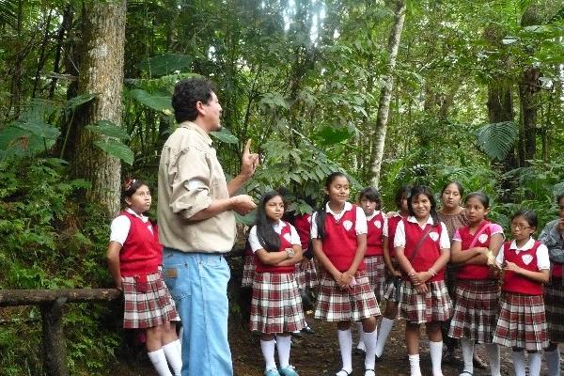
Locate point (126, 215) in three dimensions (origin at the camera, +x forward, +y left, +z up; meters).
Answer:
(4.12, 1.19, -0.21)

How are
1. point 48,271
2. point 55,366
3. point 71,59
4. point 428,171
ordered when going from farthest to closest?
point 428,171
point 71,59
point 48,271
point 55,366

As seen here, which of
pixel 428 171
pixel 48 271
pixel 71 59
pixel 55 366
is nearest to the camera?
pixel 55 366

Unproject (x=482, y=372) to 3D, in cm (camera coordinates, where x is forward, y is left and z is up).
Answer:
(492, -183, -168)

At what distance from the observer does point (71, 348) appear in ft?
12.9

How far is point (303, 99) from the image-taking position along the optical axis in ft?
18.7

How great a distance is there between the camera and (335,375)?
4.85 meters

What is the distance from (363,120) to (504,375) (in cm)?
587

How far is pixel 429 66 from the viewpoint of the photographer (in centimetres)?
892

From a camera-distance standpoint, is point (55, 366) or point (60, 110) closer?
point (55, 366)

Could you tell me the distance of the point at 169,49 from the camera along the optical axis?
19.9 ft

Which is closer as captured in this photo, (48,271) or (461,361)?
(48,271)

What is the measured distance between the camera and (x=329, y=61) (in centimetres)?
593

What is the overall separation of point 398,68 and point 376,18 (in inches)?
93.2

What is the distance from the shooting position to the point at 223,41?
6.14 metres

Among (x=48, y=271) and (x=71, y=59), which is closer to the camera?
(x=48, y=271)

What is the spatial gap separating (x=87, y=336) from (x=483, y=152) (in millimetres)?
7465

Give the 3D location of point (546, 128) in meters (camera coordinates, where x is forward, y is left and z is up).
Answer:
(8.68, -4.26, 0.96)

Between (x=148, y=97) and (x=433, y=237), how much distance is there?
8.90 feet

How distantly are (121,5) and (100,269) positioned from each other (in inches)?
94.1

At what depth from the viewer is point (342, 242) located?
468 centimetres

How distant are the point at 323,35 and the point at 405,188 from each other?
6.19 ft

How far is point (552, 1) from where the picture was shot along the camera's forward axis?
8.76 m
